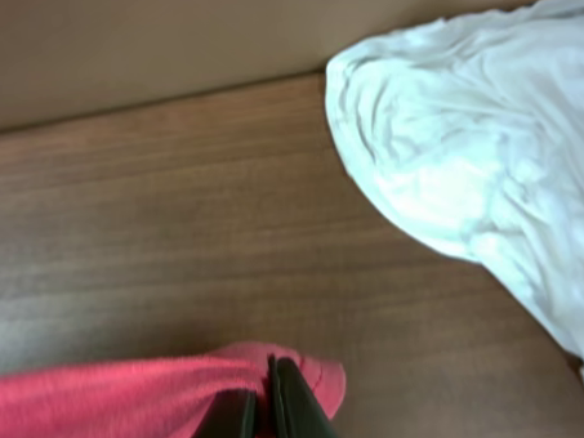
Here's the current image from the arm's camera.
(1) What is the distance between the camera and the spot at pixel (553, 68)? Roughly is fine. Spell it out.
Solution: Twenty-five centimetres
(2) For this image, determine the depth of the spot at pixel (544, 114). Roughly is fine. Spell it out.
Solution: Twenty-five centimetres
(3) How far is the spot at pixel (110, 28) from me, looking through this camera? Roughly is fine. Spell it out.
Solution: Eighteen centimetres
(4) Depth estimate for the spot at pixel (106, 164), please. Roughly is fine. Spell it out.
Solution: Twenty-five centimetres
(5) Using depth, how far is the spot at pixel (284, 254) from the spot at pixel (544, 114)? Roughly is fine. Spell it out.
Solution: Seventeen centimetres
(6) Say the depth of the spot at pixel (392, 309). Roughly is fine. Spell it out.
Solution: Twenty-four centimetres
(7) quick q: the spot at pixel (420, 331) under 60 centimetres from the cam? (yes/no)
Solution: Yes
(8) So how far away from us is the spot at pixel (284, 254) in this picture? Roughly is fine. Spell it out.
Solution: Twenty-four centimetres
